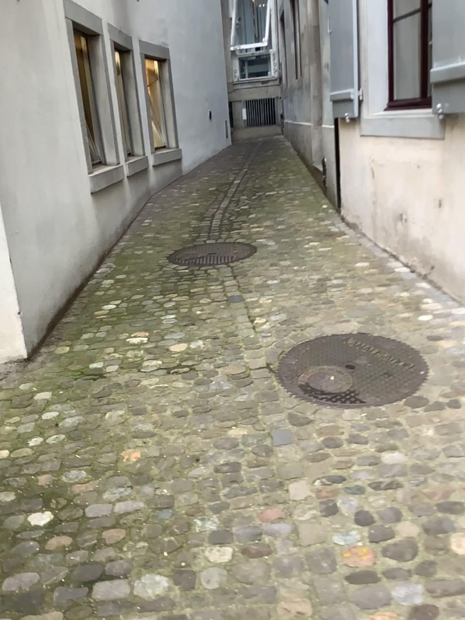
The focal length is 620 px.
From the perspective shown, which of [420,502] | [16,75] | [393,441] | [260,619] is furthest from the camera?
[16,75]

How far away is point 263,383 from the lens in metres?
3.02

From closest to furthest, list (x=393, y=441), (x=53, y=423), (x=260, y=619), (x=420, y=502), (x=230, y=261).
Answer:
1. (x=260, y=619)
2. (x=420, y=502)
3. (x=393, y=441)
4. (x=53, y=423)
5. (x=230, y=261)

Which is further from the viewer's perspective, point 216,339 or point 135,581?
point 216,339

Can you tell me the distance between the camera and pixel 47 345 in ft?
12.1

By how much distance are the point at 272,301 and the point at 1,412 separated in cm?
175

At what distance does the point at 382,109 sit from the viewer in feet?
14.9

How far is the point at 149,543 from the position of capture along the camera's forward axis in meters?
2.10

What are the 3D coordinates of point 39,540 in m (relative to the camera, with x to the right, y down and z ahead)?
(-0.67, 0.80, 2.16)

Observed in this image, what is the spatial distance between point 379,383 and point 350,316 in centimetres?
78

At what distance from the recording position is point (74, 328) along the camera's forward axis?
3885 mm

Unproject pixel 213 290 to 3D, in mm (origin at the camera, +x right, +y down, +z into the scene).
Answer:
(-129, -136, 4230)

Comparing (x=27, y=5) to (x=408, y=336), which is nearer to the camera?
(x=408, y=336)

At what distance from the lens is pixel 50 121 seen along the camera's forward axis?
409cm

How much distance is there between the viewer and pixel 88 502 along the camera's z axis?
2.32 metres

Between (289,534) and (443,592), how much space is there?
0.50m

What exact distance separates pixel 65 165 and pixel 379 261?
93.0 inches

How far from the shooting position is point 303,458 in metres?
2.45

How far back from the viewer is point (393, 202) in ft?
14.2

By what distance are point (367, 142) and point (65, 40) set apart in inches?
98.0

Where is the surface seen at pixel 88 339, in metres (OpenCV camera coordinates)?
(-0.86, 0.18, 3.69)

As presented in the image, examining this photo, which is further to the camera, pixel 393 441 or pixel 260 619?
pixel 393 441

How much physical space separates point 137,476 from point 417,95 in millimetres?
3097
